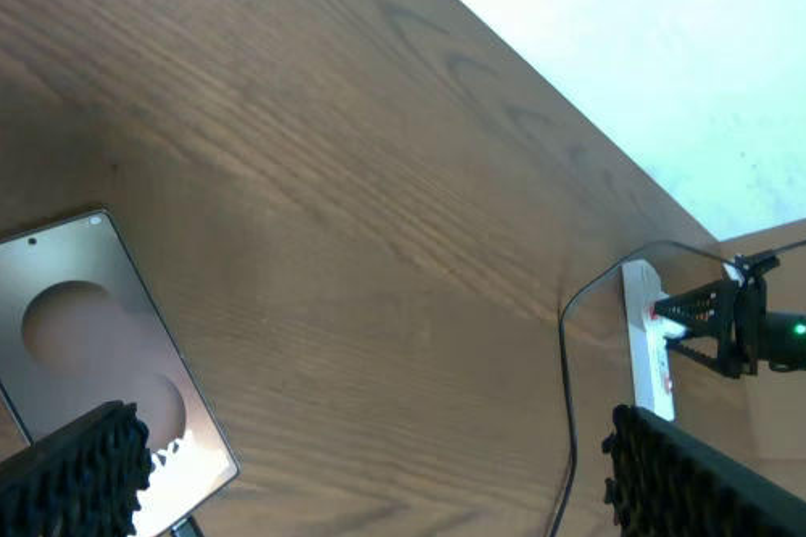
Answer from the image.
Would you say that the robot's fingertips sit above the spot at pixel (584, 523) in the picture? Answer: Yes.
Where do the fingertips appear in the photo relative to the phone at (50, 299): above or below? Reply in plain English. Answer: The fingertips appear below the phone at (50, 299) in the photo.
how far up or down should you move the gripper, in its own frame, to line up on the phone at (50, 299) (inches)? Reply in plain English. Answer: The up/down move of the end effector in its own frame that lines it up with the phone at (50, 299) is 2.4 in down.
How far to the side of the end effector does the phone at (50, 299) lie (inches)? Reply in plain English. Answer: Compared with the fingertips, the phone at (50, 299) sits off to the side by 6.4 in to the left.
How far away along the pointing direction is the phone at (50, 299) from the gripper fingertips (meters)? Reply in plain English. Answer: The forward distance from the fingertips along the tool axis to the phone at (50, 299) is 0.144 m.
